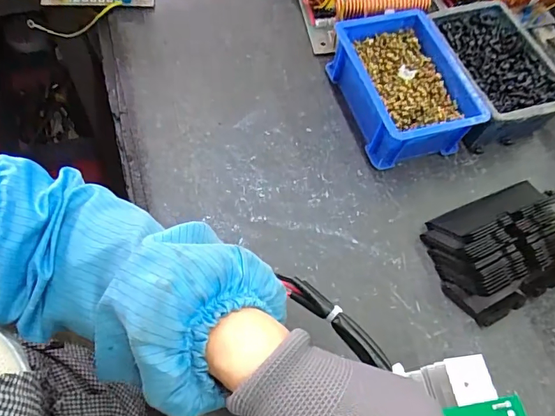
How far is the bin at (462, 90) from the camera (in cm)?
43.4
